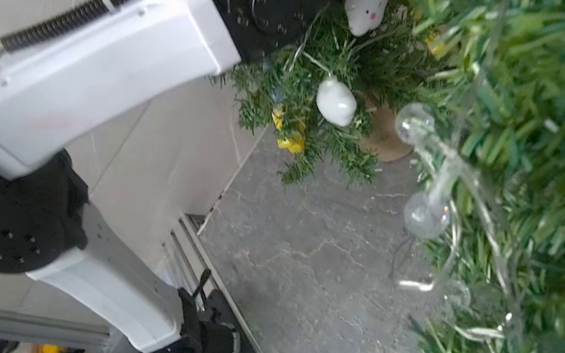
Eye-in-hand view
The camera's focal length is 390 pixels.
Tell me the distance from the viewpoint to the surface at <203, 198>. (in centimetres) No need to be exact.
~85 cm
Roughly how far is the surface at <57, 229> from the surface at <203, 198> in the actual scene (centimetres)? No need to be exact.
~52 cm
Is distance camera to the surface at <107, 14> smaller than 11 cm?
no
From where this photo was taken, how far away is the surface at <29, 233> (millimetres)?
~319 mm
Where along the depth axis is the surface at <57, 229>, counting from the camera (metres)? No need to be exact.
~0.33 m
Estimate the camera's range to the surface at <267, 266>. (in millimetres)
~621 mm
